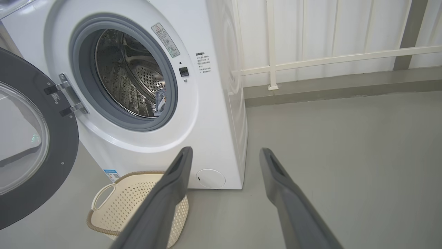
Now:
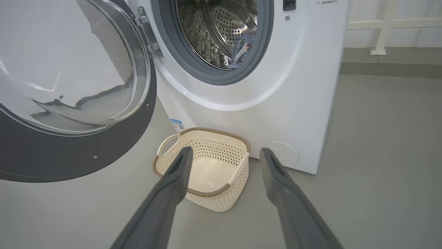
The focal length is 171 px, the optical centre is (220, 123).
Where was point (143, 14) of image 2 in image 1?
[65, 79]
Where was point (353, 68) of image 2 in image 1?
[259, 101]
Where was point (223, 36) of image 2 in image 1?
[149, 88]
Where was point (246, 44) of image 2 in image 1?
[164, 97]
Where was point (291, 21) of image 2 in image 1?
[188, 82]
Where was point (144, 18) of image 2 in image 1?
[66, 83]
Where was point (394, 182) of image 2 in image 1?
[295, 180]
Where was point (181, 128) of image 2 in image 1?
[116, 177]
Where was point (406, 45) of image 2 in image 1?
[290, 80]
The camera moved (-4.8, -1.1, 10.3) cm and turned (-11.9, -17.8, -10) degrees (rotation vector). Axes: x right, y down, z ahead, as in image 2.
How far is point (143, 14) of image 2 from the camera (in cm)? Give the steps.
Same point in image 1: (65, 79)
Lens distortion: small
With the camera's turn undone = (65, 79) rotated by (11.9, 17.8, 10) degrees = (145, 31)
Disparity in y = 31 - 14 = 17 px
Pixels from centre = 31 - 123 = -92 px
Depth = (focal length · move down - pixels from centre · move ahead) / disparity = (171 · (-1.1) - (-92) · 10.3) / 17 = (-188.1 - (-947.6)) / 17 = 759.5 / 17 = 44.7 cm
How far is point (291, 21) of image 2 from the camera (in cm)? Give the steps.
Same point in image 1: (188, 82)
Lens distortion: small
With the camera's turn undone = (188, 82) rotated by (11.9, 17.8, 10) degrees = (253, 41)
Disparity in x = 253 - 291 = -38 px
Pixels from centre = 253 - 220 = 33 px
Depth = (focal length · move right - pixels from centre · move ahead) / disparity = (171 · (-4.8) - 33 · 10.3) / (-38) = (-820.8 - 339.9) / (-38) = -1160.7 / (-38) = 30.5 cm
